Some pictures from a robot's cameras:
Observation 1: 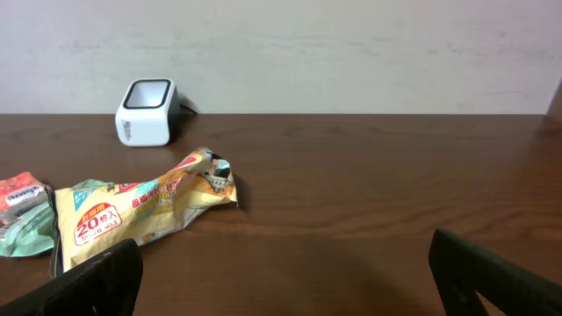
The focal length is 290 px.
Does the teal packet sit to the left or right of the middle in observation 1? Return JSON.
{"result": "left"}

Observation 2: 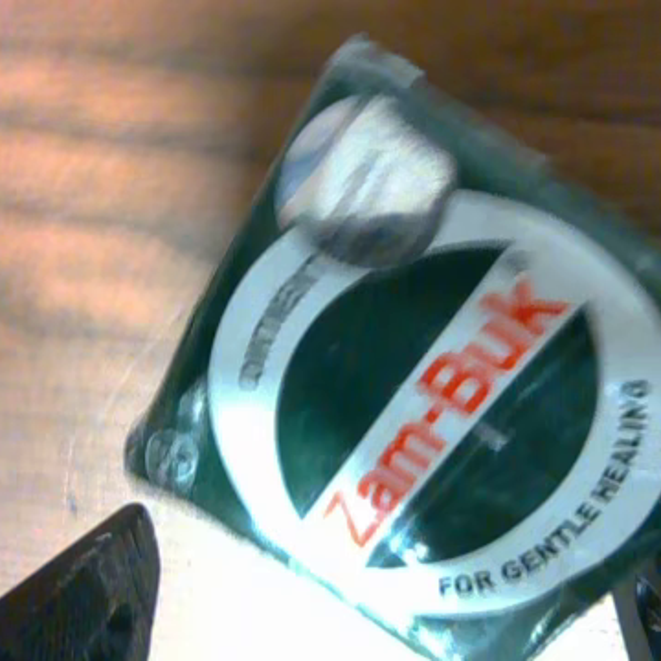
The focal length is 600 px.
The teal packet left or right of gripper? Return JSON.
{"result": "right"}

